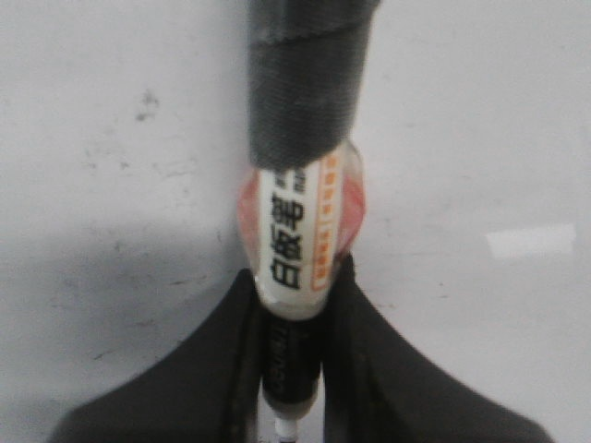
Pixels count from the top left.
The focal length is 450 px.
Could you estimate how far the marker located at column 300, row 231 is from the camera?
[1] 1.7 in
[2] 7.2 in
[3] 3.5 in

[3]

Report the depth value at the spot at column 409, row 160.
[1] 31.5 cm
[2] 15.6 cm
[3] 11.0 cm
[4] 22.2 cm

[3]

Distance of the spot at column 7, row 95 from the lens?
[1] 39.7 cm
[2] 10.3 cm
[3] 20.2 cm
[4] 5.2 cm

[2]

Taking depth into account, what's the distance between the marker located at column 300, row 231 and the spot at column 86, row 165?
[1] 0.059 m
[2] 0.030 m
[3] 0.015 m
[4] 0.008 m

[1]

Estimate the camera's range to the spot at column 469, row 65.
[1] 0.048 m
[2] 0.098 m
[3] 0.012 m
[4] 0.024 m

[2]

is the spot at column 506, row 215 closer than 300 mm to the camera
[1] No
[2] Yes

[2]

